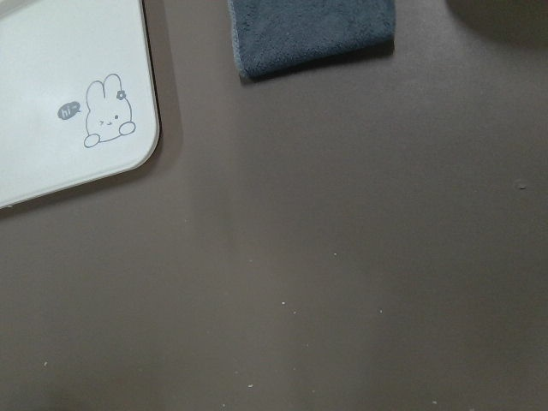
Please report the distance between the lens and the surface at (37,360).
38.3 centimetres
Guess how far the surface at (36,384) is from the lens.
38.1 centimetres
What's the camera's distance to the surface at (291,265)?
30.5 centimetres
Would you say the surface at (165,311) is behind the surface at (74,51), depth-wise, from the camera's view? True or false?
false
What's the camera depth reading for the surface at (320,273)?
29.7 centimetres
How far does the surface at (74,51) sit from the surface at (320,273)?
32.5 centimetres
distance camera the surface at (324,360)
29.1 centimetres
